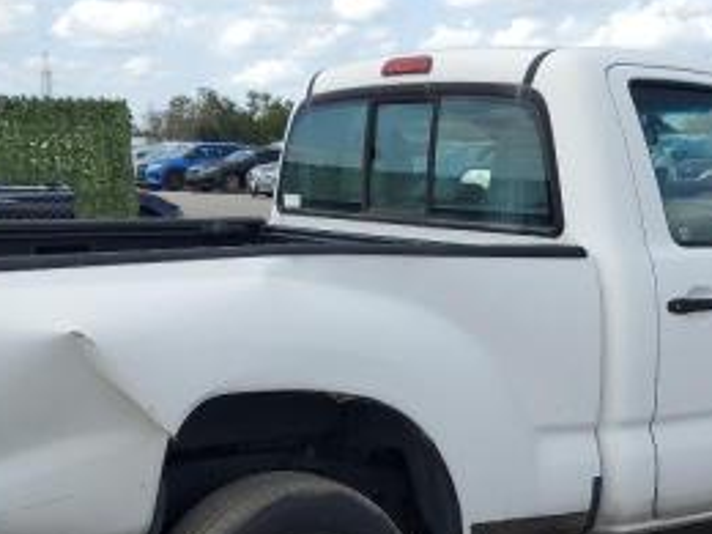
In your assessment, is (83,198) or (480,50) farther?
(83,198)

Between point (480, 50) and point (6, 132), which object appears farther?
point (6, 132)

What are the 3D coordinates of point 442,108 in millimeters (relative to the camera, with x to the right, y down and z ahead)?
(279, -507, 4726)

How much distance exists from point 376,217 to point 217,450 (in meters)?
1.46

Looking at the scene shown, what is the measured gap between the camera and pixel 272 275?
347cm

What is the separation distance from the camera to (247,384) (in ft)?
11.2

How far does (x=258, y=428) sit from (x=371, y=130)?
166 cm

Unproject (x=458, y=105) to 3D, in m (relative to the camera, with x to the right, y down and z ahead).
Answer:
(0.33, -0.51, 4.66)

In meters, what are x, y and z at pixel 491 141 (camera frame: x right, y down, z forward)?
(0.42, -0.39, 4.53)

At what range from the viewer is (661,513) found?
13.9 feet

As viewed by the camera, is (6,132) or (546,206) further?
(6,132)

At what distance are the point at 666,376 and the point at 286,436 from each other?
1.17 meters

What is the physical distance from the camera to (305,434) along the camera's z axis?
3.79 m

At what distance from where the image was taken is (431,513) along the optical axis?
388 cm

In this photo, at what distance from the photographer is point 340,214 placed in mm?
5167

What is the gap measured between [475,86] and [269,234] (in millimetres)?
1135

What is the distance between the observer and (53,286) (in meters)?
3.19

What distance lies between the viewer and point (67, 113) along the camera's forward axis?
52.8 ft

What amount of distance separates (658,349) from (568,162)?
600 millimetres

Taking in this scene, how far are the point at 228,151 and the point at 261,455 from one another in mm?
34690

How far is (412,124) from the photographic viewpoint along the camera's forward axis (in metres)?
4.86
